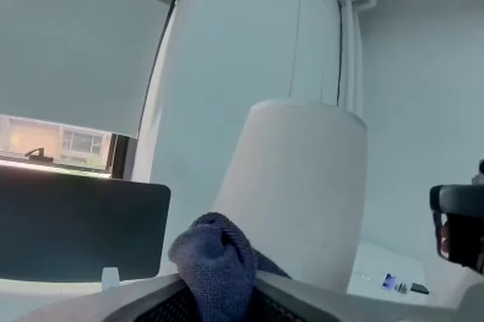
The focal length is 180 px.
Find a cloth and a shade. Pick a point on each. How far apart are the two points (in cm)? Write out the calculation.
Cloth: at (216, 263), depth ≈ 8.4 cm
Shade: at (300, 191), depth ≈ 11.8 cm
Gap in the image plane ≈ 6.4 cm
Depth gap = 11.8 - 8.4 = 3.4 cm
Distance = sqrt(gap in the image plane^2 + depth gap^2) = sqrt(6.4^2 + 3.4^2) = 7.2 cm
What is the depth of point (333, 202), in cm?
11.6
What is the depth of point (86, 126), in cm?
48.0
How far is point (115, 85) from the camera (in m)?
0.505
